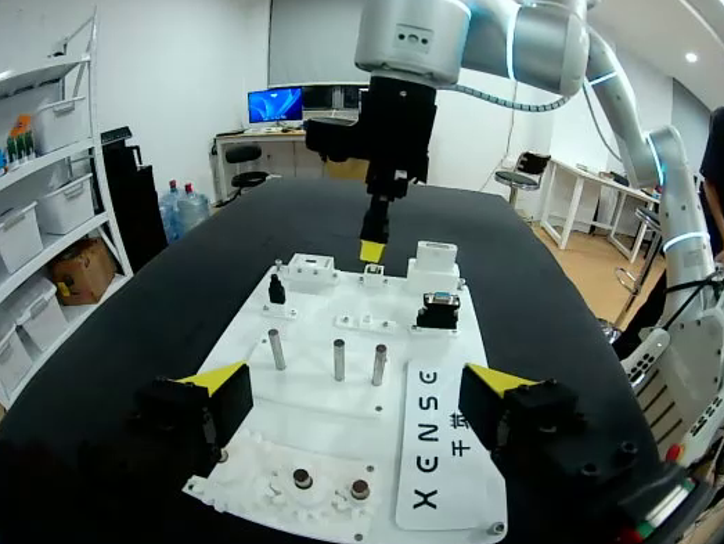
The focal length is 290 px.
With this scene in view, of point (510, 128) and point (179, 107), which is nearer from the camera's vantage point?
point (179, 107)

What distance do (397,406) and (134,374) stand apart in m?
0.241

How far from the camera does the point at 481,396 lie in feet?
0.300

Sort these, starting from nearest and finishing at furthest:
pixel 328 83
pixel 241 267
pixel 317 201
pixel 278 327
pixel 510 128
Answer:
pixel 278 327
pixel 241 267
pixel 317 201
pixel 510 128
pixel 328 83

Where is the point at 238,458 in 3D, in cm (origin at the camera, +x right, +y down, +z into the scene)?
(-7.4, 11.5, 14.0)

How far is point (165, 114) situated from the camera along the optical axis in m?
1.632

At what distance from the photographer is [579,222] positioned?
244.2cm

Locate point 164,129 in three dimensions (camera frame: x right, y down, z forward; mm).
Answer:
(-1528, -1090, 1672)

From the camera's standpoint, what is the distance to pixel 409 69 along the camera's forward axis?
7.36 inches

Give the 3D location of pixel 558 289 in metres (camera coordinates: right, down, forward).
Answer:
(0.285, 0.029, 0.354)

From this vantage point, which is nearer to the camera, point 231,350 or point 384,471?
point 384,471

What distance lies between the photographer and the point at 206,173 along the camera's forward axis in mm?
2303

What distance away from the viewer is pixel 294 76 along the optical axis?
267.1 cm

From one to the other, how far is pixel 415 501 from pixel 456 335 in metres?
0.170

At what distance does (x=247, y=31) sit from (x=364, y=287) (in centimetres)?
332.1

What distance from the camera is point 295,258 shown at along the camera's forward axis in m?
0.355

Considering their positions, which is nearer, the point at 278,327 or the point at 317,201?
the point at 278,327

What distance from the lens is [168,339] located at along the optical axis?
0.820 ft

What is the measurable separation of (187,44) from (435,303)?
273.6 cm

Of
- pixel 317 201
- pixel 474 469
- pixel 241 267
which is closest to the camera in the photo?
pixel 474 469

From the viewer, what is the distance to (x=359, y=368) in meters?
0.232

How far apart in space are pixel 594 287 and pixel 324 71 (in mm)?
3286

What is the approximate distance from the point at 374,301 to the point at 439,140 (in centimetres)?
281.3
